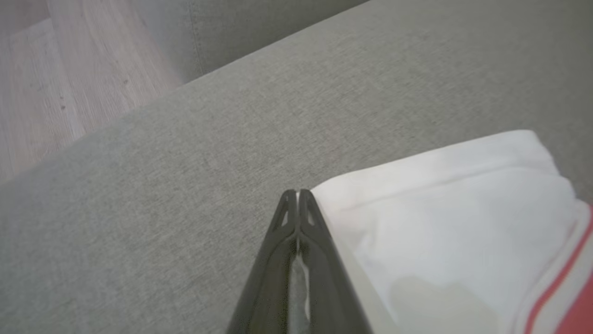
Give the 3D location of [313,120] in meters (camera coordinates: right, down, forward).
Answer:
(0.010, -0.031, 0.126)

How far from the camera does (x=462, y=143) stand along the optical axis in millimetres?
118

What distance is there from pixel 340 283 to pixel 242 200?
65mm

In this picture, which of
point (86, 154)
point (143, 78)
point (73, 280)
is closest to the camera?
point (73, 280)

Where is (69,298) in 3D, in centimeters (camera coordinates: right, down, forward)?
(-10.4, 5.6, 9.7)

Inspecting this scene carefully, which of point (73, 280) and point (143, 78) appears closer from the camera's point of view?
point (73, 280)

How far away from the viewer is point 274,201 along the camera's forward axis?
4.33 inches

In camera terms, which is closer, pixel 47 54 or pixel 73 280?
pixel 73 280

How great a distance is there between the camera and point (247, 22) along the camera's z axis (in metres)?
0.259

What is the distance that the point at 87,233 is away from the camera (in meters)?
0.108

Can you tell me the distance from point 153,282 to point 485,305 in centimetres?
14.5

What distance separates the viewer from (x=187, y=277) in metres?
0.099

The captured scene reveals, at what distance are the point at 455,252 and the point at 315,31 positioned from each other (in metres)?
0.166

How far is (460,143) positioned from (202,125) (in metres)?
0.143

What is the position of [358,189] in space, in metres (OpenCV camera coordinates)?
(0.030, 0.006, 0.111)

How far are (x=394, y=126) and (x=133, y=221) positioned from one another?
0.143 meters

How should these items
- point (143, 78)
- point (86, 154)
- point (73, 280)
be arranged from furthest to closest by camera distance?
point (143, 78) > point (86, 154) > point (73, 280)

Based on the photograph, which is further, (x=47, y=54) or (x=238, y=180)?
(x=47, y=54)

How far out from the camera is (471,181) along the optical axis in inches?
4.36

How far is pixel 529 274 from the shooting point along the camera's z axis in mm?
94

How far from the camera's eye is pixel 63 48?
56.9cm

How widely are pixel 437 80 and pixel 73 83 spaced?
786 mm

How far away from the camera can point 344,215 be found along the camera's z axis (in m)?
0.107
